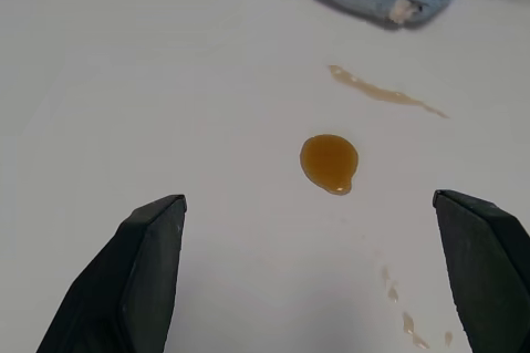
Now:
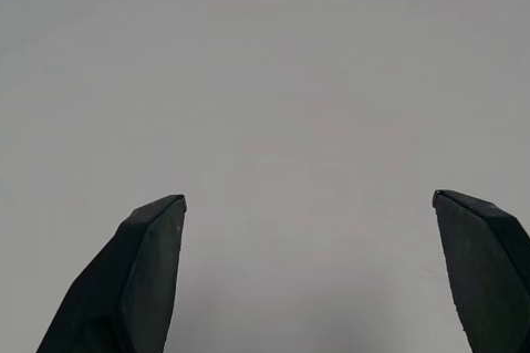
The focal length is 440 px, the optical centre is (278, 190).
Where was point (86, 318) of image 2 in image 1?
on the gripper
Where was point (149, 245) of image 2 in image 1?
on the gripper
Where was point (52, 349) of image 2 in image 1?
on the gripper
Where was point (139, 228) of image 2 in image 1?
on the gripper
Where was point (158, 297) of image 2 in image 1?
on the gripper
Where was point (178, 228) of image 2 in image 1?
on the gripper
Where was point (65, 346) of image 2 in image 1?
on the gripper
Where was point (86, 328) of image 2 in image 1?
on the gripper
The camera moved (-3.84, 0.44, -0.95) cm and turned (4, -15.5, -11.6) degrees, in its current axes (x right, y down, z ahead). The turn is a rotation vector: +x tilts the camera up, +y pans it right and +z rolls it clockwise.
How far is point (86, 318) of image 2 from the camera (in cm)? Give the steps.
Same point in image 1: it moves with the camera, so can't triangulate
Depth by eye ≈ 7.8 cm
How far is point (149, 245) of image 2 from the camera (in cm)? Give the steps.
Same point in image 1: it moves with the camera, so can't triangulate
Depth by eye ≈ 10.0 cm
